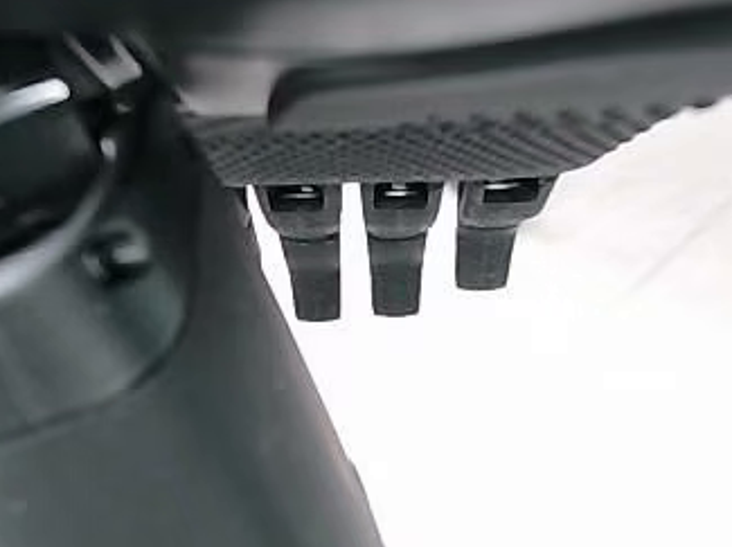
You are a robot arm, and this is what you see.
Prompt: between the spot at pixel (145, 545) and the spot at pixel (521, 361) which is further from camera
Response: spot at pixel (521, 361)

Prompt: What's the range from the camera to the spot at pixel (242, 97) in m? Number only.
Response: 0.065

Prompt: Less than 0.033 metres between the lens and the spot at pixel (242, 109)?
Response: no

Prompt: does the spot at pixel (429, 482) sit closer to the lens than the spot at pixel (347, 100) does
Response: no

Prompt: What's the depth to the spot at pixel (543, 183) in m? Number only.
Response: 0.121

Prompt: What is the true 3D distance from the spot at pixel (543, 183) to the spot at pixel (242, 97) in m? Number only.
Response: 0.070

